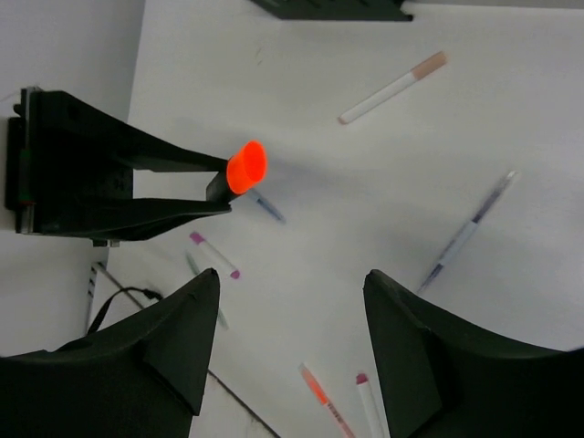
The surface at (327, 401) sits 0.425 m from the camera.
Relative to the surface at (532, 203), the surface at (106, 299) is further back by 0.479 m.
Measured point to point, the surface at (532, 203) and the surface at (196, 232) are 0.460 m apart.
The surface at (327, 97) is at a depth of 0.421 m.
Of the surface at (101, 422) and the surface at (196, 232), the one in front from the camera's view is the surface at (101, 422).
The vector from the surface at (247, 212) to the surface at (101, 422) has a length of 0.451 m.
